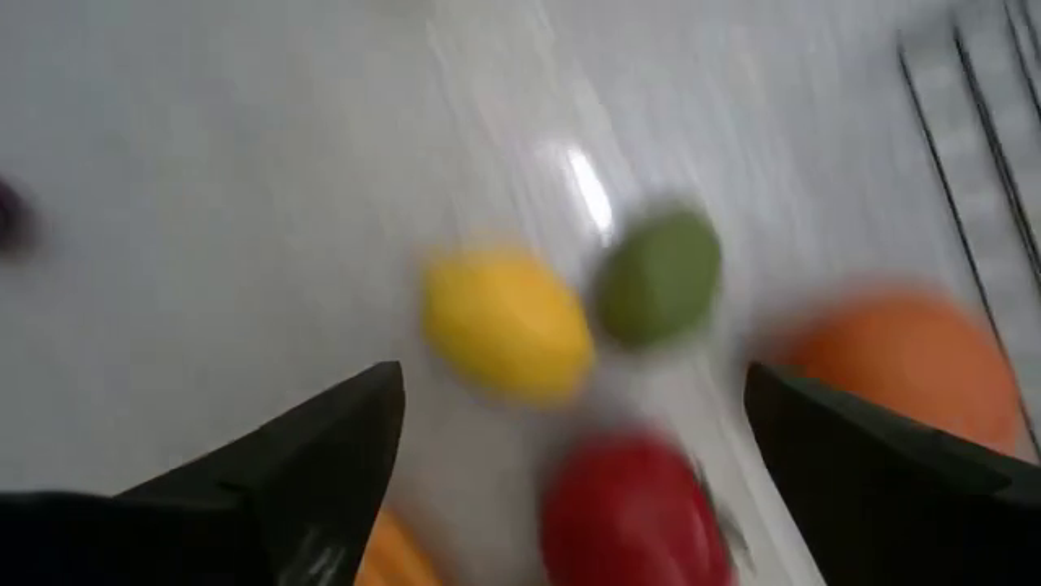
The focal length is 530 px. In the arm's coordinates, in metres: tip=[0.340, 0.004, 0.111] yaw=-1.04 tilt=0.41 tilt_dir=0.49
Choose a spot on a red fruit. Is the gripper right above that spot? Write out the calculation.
Red fruit: pixel (630, 529)
Where the gripper would land: (552, 358)
Gap right in the image ≈ 0.024 m
Gap up in the image ≈ -0.054 m
Image right, in the arm's axes = (cos(yaw), sin(yaw)) = (cos(-1.04), sin(-1.04)) = (0.506, -0.862)
Image up, in the arm's axes = (-sin(yaw), cos(yaw)) = (0.862, 0.506)
Move = gap right · image right + gap up · image up = 0.024 · (0.506, -0.862) + (-0.054) · (0.862, 0.506) = (-0.034, -0.048) m
New position = tip + move = (0.340, 0.004) + (-0.034, -0.048) = (0.306, -0.044) m
Length of the move = √((-0.034)² + (-0.048)²) = 0.059 m
Lined up (within 0.02 m)? 0.059 ≥ 0.02, so no
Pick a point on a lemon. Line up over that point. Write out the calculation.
Lemon: pixel (505, 318)
Where the gripper would land: (552, 358)
Gap right in the image ≈ -0.017 m
Gap up in the image ≈ 0.015 m
Image right, in the arm's axes = (cos(yaw), sin(yaw)) = (cos(-1.04), sin(-1.04)) = (0.506, -0.862)
Image up, in the arm's axes = (-sin(yaw), cos(yaw)) = (0.862, 0.506)
Move = gap right · image right + gap up · image up = -0.017 · (0.506, -0.862) + 0.015 · (0.862, 0.506) = (0.004, 0.022) m
New position = tip + move = (0.340, 0.004) + (0.004, 0.022) = (0.344, 0.026) m
Length of the move = √(0.004² + 0.022²) = 0.022 m
Lined up before moving (within 0.02 m)? 0.022 ≥ 0.02, so no
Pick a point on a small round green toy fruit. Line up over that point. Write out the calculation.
Small round green toy fruit: pixel (659, 274)
Where the gripper would land: (552, 358)
Gap right in the image ≈ 0.039 m
Gap up in the image ≈ 0.031 m
Image right, in the arm's axes = (cos(yaw), sin(yaw)) = (cos(-1.04), sin(-1.04)) = (0.506, -0.862)
Image up, in the arm's axes = (-sin(yaw), cos(yaw)) = (0.862, 0.506)
Move = gap right · image right + gap up · image up = 0.039 · (0.506, -0.862) + 0.031 · (0.862, 0.506) = (0.046, -0.018) m
New position = tip + move = (0.340, 0.004) + (0.046, -0.018) = (0.386, -0.014) m
Length of the move = √(0.046² + (-0.018)²) = 0.049 m
Lined up before moving (within 0.02 m)? 0.049 ≥ 0.02, so no
